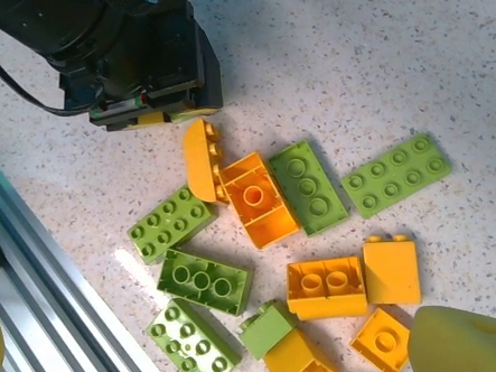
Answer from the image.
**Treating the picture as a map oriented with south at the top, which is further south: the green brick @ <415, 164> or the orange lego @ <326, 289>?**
The green brick.

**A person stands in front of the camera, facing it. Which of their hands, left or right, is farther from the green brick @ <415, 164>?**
Right.

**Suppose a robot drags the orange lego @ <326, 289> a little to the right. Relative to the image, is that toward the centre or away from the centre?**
Away from the centre.

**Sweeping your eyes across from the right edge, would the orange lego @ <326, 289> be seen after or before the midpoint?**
Before.

